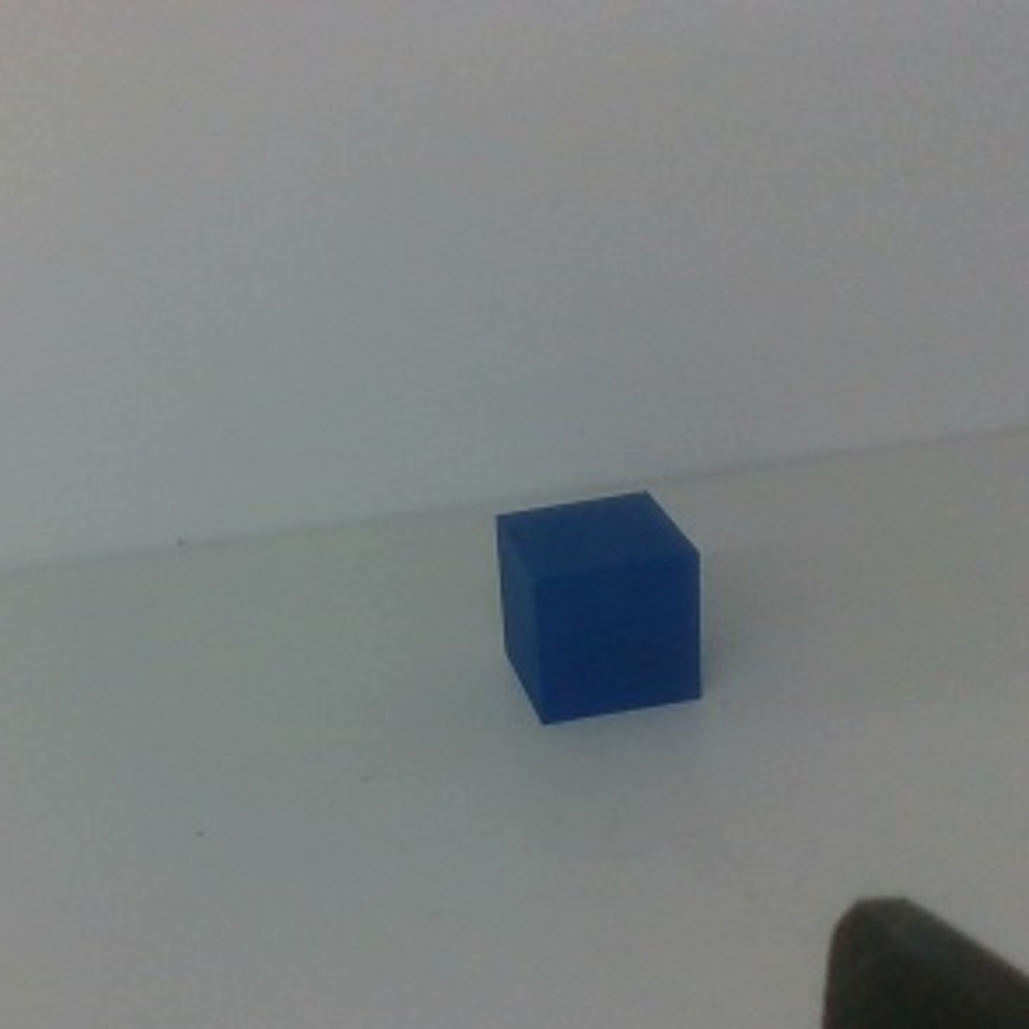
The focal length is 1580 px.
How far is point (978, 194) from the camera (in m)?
0.607
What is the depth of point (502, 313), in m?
0.620
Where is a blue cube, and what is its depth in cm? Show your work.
Pixel: (596, 558)
Edge pixels: (586, 501), (619, 708)
Span in the image = √((619 - 586)² + (708 - 501)²) = 210 px
True span ≈ 6.7 cm
Distance = focal length · true span / span in the image = 1580 · 6.7 / 210 = 50.4 cm
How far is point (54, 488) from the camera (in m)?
0.646
